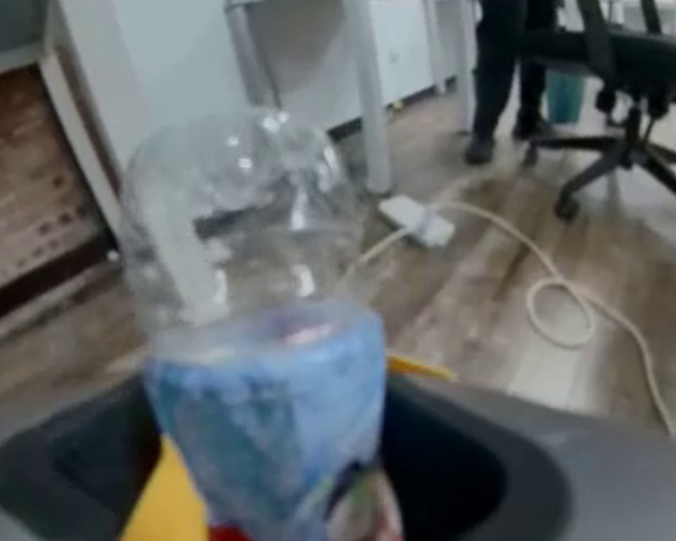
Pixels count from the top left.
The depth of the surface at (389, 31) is 166 centimetres.
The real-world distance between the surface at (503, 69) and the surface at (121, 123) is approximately 123 centimetres.
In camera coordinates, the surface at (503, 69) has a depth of 99 centimetres.
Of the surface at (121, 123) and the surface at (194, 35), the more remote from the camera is the surface at (194, 35).
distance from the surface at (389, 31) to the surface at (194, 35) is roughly 144 centimetres
